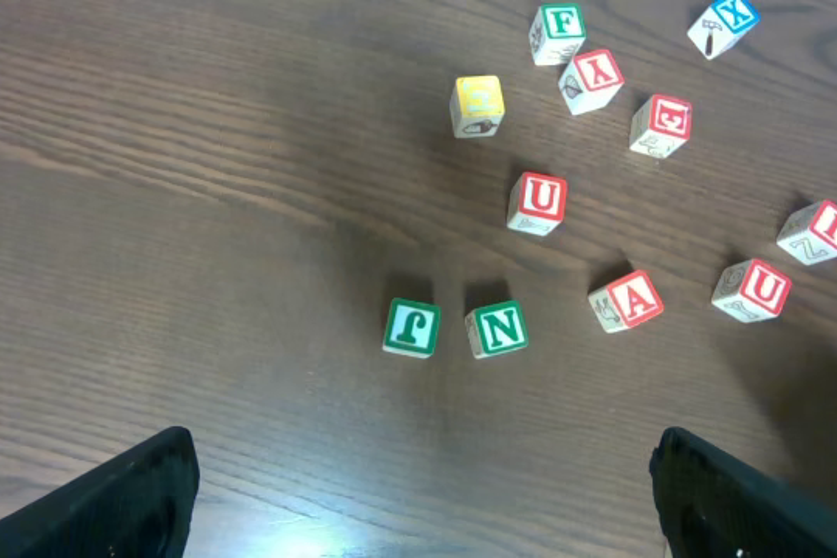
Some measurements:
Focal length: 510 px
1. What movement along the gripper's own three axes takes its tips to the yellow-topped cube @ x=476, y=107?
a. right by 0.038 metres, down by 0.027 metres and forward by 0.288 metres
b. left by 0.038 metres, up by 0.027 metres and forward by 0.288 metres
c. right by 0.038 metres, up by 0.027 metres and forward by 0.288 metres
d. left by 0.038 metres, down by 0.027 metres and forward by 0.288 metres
c.
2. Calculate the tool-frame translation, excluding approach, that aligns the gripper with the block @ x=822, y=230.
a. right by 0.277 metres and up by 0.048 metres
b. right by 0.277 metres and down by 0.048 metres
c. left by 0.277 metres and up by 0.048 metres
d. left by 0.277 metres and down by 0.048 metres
b.
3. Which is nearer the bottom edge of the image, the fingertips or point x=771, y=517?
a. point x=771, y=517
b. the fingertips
a.
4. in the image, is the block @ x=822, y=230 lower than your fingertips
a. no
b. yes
a.
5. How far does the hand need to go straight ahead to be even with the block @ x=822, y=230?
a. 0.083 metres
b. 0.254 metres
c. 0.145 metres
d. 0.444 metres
b.
